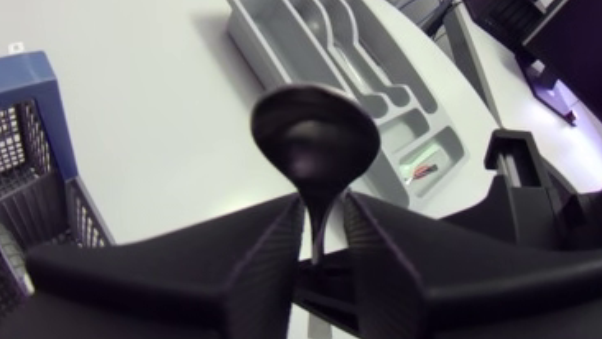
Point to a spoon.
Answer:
(313, 150)

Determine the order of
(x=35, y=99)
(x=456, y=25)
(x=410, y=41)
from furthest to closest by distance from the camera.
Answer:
(x=456, y=25) → (x=410, y=41) → (x=35, y=99)

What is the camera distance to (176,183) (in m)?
0.342

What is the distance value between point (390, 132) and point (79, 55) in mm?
418

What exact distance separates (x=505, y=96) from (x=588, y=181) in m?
0.469

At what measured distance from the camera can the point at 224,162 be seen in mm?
381

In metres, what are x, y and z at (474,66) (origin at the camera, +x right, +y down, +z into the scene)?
(0.490, -0.278, 0.941)

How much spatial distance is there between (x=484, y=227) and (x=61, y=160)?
18.7cm

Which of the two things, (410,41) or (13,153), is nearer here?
(13,153)

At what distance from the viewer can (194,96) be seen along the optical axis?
15.73 inches

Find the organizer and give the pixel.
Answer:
(245, 10)

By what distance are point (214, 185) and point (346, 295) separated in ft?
0.896

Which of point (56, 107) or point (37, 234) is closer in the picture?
point (56, 107)

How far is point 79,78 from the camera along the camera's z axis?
0.332 metres

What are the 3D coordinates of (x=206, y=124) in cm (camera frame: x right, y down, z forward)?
(-10.2, -4.6, 39.0)

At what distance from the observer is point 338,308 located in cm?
11.2

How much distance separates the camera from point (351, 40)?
1.864 feet

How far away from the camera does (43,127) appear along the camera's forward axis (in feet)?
0.440

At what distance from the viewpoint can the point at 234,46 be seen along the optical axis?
468mm
